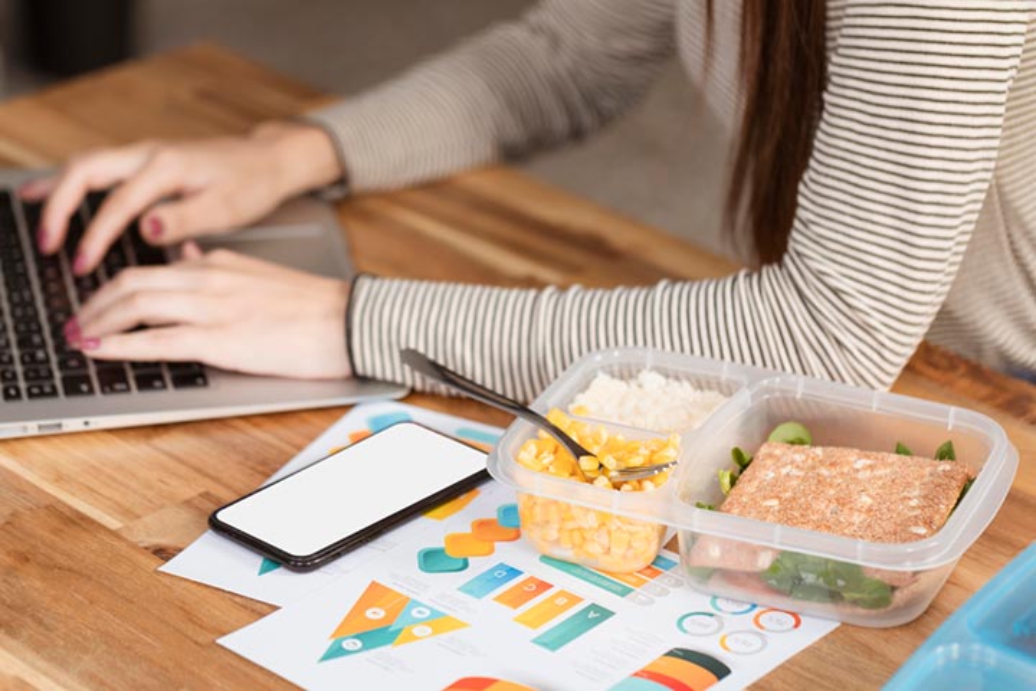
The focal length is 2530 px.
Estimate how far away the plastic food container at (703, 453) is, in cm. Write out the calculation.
Opposite edges: (507, 430), (986, 529)
Real span across the line of sight ~ 24.9 cm
Span in the image = sqrt((986 - 507)**2 + (529 - 430)**2) = 489 px
Depth = focal length * real span / span in the image = 2530 * 24.9 / 489 = 128.8 cm
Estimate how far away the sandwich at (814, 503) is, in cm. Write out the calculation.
Opposite edges: (721, 471), (958, 507)
Real span across the line of sight ~ 12.0 cm
Span in the image = sqrt((958 - 721)**2 + (507 - 471)**2) = 240 px
Depth = focal length * real span / span in the image = 2530 * 12.0 / 240 = 126.5 cm
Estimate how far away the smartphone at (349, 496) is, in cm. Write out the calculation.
Opposite edges: (246, 549), (462, 441)
Real span across the line of sight ~ 12.7 cm
Span in the image = sqrt((462 - 246)**2 + (549 - 441)**2) = 241 px
Depth = focal length * real span / span in the image = 2530 * 12.7 / 241 = 133.3 cm
